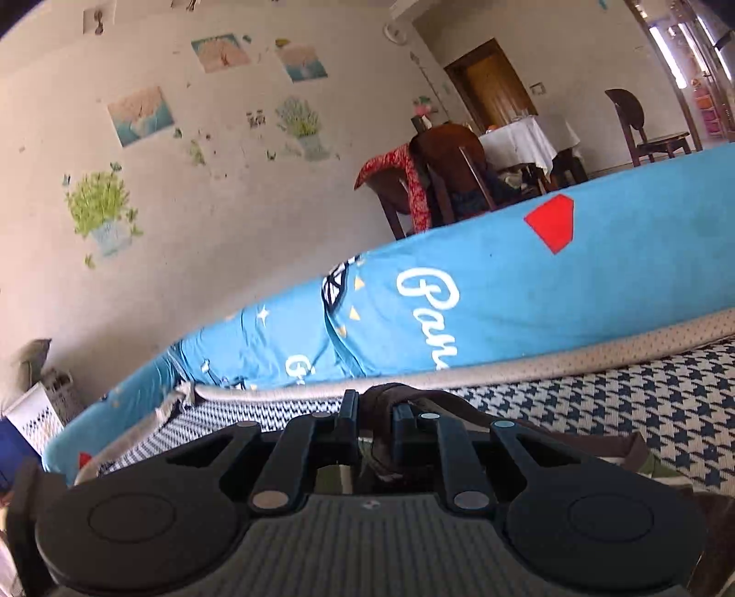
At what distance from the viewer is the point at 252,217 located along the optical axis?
1599mm

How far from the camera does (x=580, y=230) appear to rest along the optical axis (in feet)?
0.980

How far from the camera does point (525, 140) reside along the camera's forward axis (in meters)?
1.471

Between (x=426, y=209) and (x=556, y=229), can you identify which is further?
(x=426, y=209)

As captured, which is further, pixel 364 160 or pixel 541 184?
pixel 364 160

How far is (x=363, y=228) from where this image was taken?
194.5 centimetres

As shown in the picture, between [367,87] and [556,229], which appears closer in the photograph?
[556,229]

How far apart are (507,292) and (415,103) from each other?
2.677 metres

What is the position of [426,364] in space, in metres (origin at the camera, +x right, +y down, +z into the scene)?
(0.075, 0.060, 0.448)

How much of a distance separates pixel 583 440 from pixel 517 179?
1544 mm

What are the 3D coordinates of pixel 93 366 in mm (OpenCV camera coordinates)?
(-1198, 207, 1112)

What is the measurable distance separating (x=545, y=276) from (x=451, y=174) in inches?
48.95

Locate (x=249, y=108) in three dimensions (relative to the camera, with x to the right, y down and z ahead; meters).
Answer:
(-0.686, -1.193, 1.585)

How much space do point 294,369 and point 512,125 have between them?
1655 mm

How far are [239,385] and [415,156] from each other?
4.122ft

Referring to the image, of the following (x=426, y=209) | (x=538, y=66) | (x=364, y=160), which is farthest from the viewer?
(x=538, y=66)

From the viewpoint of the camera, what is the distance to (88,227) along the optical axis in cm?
111.3

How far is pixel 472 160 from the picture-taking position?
1.296 m

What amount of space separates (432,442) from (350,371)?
0.445 meters

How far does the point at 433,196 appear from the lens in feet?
4.963

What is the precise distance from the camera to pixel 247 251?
1.574m

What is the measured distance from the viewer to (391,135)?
2.182 meters

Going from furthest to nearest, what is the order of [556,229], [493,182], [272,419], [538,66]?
[538,66]
[493,182]
[272,419]
[556,229]
